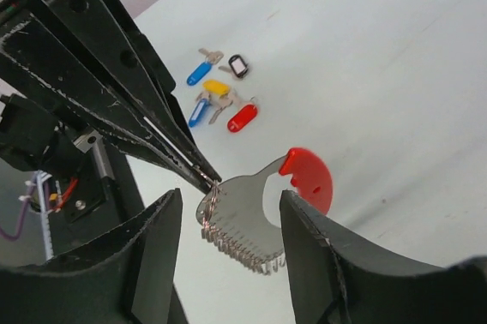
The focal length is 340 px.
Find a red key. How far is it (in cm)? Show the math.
Pixel: (248, 113)
Edges: (229, 130), (255, 106)
Size in the image = √((255 - 229)² + (130 - 106)²) = 35 px
Physical size ≈ 4.8 cm
Distance from the camera = focal length · physical size / size in the image = 340 · 4.8 / 35 = 46.6 cm
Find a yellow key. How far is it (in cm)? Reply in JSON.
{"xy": [213, 87], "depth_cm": 50.0}
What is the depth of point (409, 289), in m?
0.045
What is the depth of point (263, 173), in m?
0.202
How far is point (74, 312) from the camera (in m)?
0.054
